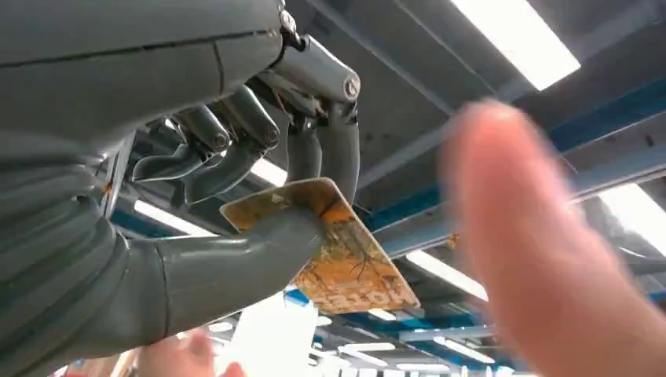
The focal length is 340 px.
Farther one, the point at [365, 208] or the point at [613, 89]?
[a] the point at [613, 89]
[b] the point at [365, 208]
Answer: [b]
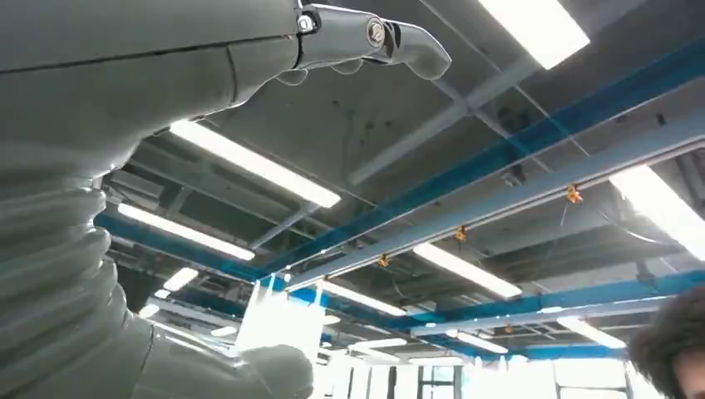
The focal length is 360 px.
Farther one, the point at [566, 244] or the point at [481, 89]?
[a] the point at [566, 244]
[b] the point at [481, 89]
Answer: [a]
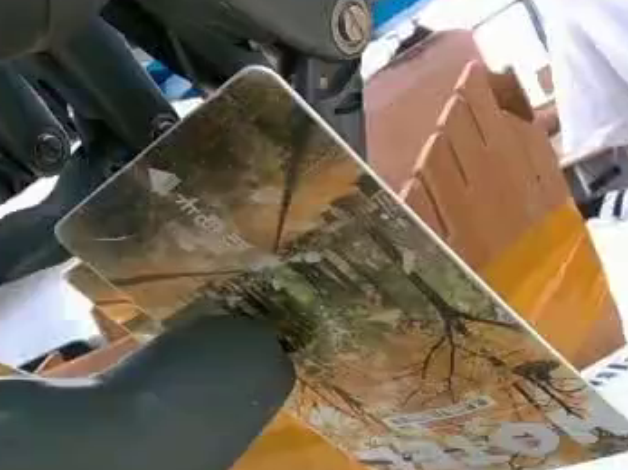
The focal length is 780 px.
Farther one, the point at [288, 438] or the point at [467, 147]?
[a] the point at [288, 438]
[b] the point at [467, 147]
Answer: [b]
